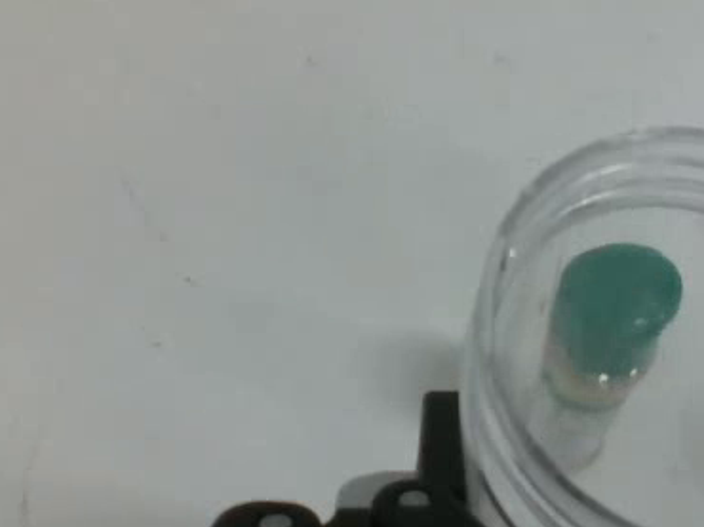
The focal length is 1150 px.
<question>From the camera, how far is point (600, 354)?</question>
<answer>The camera is 13.0 inches from point (600, 354).</answer>
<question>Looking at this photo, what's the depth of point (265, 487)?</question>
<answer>That's 15.5 inches.</answer>
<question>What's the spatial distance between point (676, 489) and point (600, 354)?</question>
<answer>3.9 inches or so.</answer>
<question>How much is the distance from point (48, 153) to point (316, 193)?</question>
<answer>Close to 4.2 inches.</answer>
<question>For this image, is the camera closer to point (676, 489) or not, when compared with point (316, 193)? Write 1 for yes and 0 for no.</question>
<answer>1</answer>
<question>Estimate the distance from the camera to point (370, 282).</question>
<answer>It's 17.5 inches away.</answer>
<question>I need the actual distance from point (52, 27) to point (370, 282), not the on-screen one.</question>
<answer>Roughly 7.2 inches.</answer>
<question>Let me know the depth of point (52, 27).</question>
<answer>Estimated at 20.2 inches.</answer>
